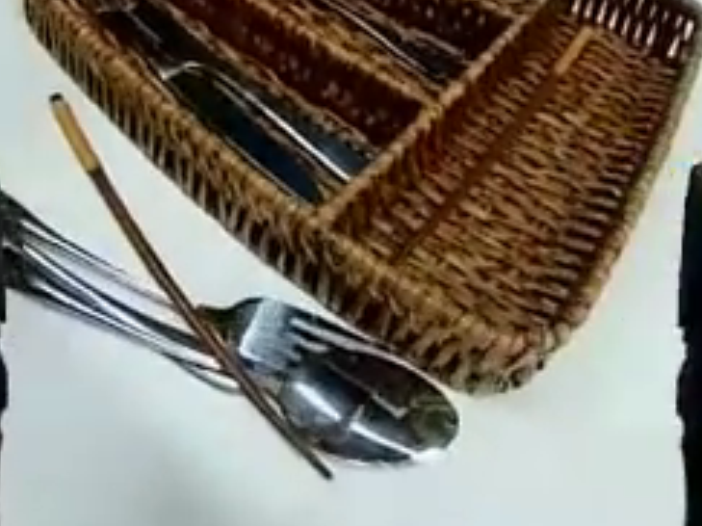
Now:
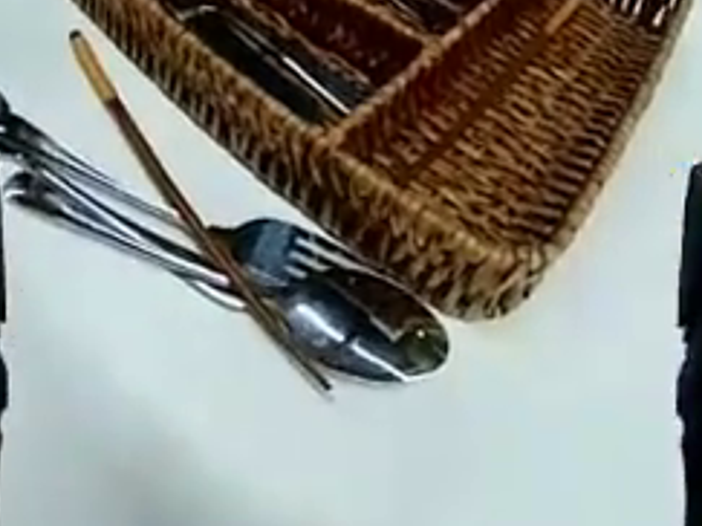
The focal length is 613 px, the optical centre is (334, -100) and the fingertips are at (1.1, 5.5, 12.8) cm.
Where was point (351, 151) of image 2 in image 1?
[345, 230]
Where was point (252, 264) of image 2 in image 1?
[244, 347]
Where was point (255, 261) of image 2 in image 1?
[247, 344]
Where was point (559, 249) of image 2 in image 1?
[572, 328]
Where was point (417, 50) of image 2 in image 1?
[416, 111]
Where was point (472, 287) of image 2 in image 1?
[481, 367]
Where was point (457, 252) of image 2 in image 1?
[463, 337]
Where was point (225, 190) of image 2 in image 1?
[214, 268]
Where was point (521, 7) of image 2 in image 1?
[527, 49]
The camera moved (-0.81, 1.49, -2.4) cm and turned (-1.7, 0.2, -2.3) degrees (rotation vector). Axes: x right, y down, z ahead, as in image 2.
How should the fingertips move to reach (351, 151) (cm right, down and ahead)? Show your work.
In image 1: (345, 230)
Lens distortion: too large to triangulate
Depth by eye ~ 24.1 cm
Right of the camera ~ 0.7 cm
Down from the camera ~ 10.5 cm
From the fingertips = (right, down, depth) - fingertips = (0.7, 10.5, 24.1) - (1.1, 5.5, 12.8) = (-0.4, 5.0, 11.3) cm
Is that point where the fingertips would close? no
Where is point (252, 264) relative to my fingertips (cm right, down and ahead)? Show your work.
In image 1: (244, 347)
Lens distortion: too large to triangulate
Depth by eye ~ 20.9 cm
Right of the camera ~ -3.2 cm
Down from the camera ~ 14.4 cm
From the fingertips = (right, down, depth) - fingertips = (-3.2, 14.4, 20.9) - (1.1, 5.5, 12.8) = (-4.3, 8.9, 8.1) cm
Is that point where the fingertips would close? no
